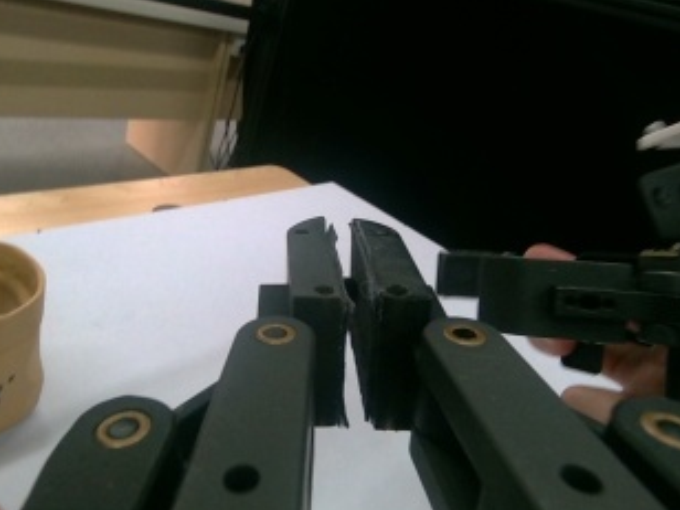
what is distance of the surface at (x=502, y=343) to the camera
Measure in mm. 76 mm
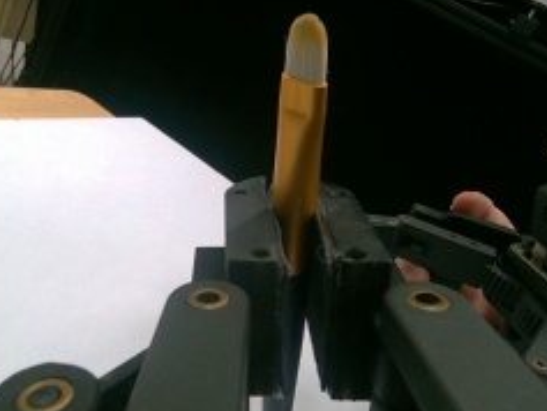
what is distance of the surface at (x=515, y=208) to the camera
Measure in mm. 1110 mm
